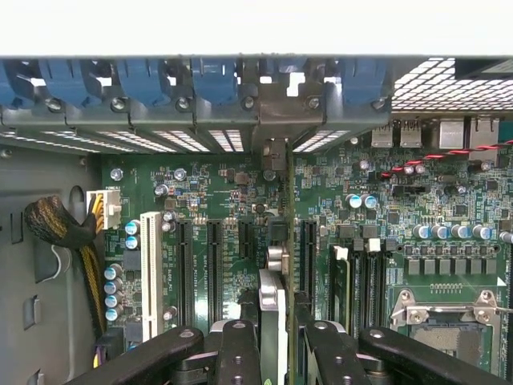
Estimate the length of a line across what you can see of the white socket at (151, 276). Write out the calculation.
Real size ≈ 1.3 cm
Edges: (141, 277), (162, 276)
Apparent size = √((162 − 141)² + (277 − 276)²) = 21 px
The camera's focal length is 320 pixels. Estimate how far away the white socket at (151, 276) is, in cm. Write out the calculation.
Distance from the camera = focal length × real size / apparent size = 320 × 1.3 / 21 = 19.8 cm
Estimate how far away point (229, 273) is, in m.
0.210
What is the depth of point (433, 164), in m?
0.209
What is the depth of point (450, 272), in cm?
20.9
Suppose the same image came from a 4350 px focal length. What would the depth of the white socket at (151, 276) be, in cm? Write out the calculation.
Distance from the camera = focal length × real size / apparent size = 4350 × 1.3 / 21 = 269.3 cm
